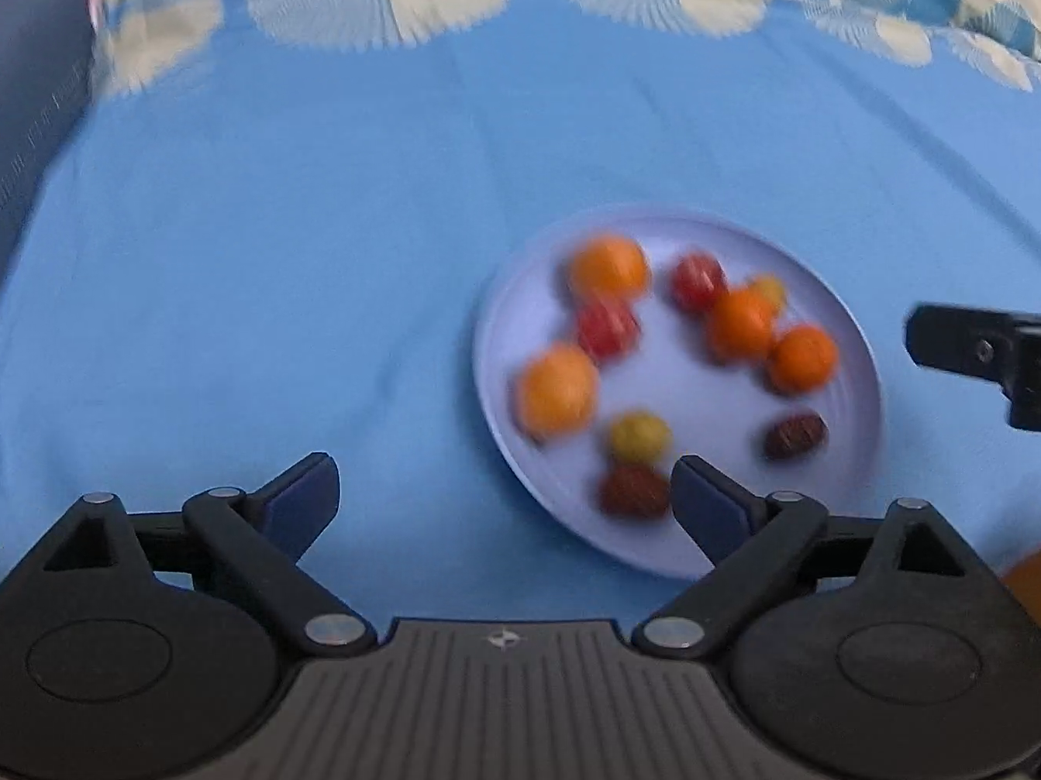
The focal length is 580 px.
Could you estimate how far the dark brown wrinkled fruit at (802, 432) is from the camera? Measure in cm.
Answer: 23.4 cm
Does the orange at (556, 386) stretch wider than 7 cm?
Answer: no
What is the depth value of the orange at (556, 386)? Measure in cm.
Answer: 23.2 cm
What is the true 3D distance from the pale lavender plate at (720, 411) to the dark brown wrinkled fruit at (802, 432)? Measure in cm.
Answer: 4.1 cm
